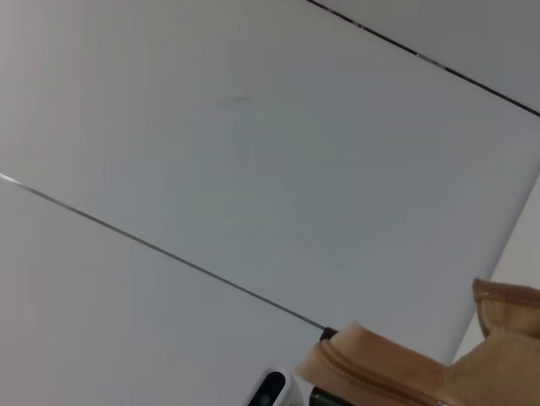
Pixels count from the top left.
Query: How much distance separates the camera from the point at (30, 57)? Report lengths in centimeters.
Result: Looks like 76.2 centimeters.
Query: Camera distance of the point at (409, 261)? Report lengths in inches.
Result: Maybe 30.1 inches.
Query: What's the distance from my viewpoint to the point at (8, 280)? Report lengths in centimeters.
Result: 74.5 centimeters, roughly.
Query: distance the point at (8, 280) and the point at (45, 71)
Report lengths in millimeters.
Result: 288 millimeters or so.
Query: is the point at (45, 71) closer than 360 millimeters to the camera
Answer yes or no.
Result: no
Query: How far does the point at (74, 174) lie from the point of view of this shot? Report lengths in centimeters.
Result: Roughly 75.5 centimeters from the viewpoint.
